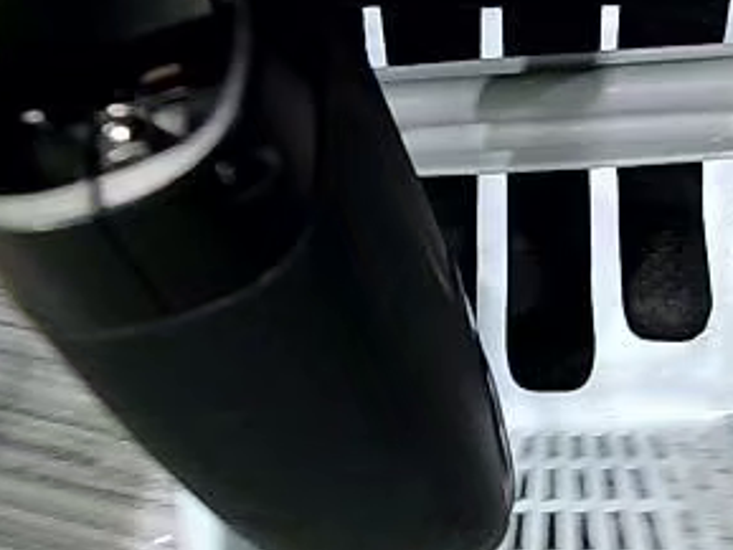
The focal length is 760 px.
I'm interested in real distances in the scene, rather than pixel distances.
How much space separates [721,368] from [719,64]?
17.86 inches

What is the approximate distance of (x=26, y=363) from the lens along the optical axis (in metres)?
0.797

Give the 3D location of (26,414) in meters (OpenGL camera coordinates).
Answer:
(-0.309, -0.129, -0.783)

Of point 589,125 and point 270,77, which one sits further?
point 589,125

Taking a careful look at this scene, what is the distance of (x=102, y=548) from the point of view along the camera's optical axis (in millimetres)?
724

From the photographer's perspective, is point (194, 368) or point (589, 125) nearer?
point (194, 368)

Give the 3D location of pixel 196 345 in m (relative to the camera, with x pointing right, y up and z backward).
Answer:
(-0.013, -0.006, -0.064)

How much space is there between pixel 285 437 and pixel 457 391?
0.019 m

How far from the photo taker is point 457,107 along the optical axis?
10.5 centimetres

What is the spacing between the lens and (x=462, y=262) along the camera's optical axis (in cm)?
11.6

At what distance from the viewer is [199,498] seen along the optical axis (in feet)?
0.273

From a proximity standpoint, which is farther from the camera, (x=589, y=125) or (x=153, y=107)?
(x=589, y=125)

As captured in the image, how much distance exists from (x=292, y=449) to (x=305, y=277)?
0.066 ft

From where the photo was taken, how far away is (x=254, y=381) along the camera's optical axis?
68mm

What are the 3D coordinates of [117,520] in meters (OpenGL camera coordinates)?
(-0.212, -0.216, -0.726)

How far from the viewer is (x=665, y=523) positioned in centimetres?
35.4

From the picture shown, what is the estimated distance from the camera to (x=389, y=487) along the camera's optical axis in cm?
8.2

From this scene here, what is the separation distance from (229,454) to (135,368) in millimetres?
14

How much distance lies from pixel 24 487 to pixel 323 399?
30.59 inches

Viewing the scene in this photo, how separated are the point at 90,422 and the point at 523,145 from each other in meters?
0.725

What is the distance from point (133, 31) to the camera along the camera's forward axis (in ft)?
0.189
